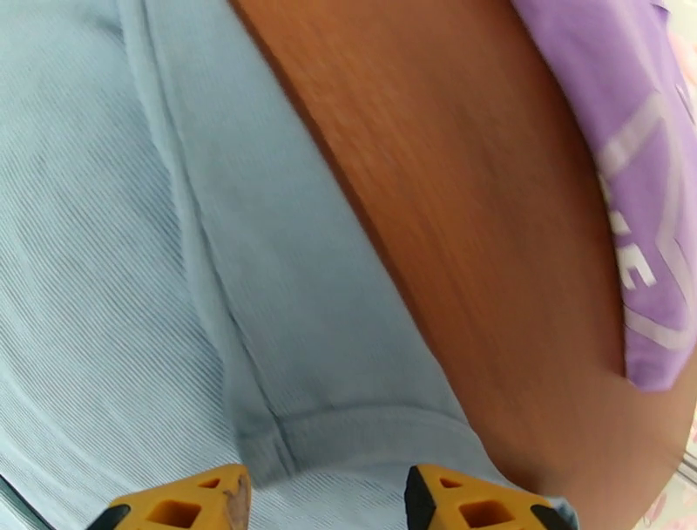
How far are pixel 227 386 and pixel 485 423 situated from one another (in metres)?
0.11

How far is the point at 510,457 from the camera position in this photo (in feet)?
0.51

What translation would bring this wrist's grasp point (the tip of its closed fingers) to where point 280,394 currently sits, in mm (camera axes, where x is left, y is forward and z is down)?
(21, 24, -15)

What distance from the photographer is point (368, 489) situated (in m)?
0.13

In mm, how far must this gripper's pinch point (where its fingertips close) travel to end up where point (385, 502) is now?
61

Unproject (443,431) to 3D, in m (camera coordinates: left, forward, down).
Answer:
(-0.041, 0.133, 0.056)

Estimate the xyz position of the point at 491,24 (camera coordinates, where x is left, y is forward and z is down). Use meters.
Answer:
(-0.061, 0.105, -0.104)

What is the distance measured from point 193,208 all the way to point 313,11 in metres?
0.07

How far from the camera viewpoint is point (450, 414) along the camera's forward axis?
134 mm

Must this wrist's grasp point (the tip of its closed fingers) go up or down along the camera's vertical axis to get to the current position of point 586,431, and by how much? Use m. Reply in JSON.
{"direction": "down", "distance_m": 0.040}

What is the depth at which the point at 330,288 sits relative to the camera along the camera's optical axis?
11.2cm

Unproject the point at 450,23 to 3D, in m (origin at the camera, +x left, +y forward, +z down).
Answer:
(-0.041, 0.101, -0.097)

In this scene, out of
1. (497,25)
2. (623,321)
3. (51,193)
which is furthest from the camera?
(623,321)

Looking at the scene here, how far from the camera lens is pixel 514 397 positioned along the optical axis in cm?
14.5

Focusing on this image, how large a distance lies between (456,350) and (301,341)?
58 millimetres

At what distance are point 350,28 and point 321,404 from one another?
124 millimetres

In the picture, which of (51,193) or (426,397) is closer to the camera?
(51,193)

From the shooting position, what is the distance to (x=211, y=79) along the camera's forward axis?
89 mm

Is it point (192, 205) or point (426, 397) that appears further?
point (426, 397)

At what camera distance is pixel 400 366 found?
0.405ft

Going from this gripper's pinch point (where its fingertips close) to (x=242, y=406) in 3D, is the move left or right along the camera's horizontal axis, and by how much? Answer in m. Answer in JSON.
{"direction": "left", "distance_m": 0.033}

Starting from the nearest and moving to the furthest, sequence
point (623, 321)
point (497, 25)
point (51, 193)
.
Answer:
point (51, 193)
point (497, 25)
point (623, 321)

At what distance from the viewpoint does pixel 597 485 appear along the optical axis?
0.21 m

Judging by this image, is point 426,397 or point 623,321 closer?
point 426,397

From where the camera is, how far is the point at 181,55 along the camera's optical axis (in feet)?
0.28

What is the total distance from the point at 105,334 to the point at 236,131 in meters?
0.07

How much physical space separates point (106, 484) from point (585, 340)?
0.23m
